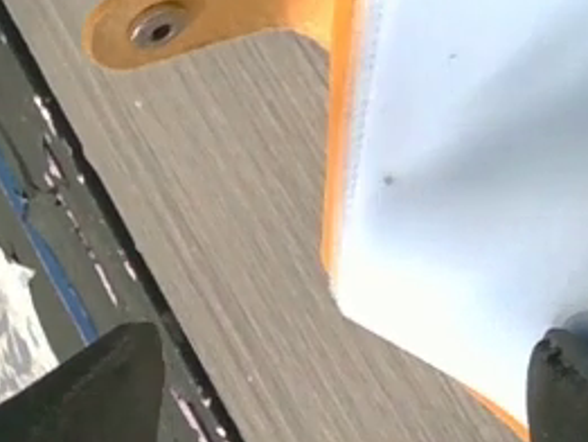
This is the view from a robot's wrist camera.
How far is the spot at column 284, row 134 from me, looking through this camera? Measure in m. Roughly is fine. 0.20m from the camera.
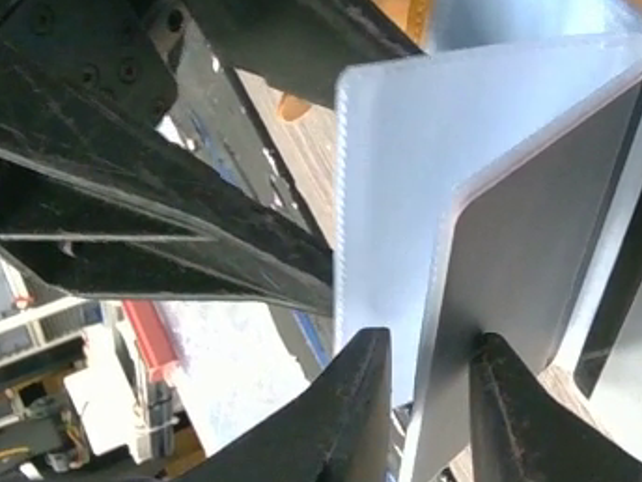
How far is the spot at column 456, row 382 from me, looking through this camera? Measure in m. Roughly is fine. 0.14m from the camera.
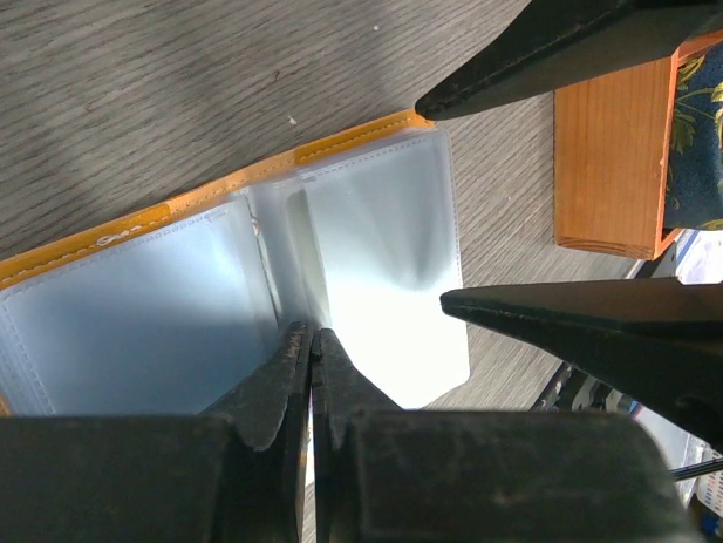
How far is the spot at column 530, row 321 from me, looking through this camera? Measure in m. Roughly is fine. 0.13m from the camera.
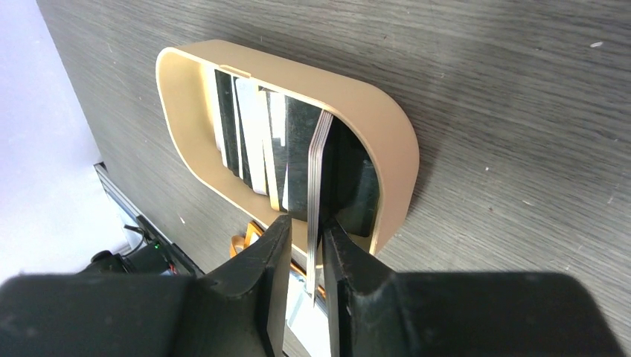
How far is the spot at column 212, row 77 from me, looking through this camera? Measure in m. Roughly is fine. 0.22m from the camera.
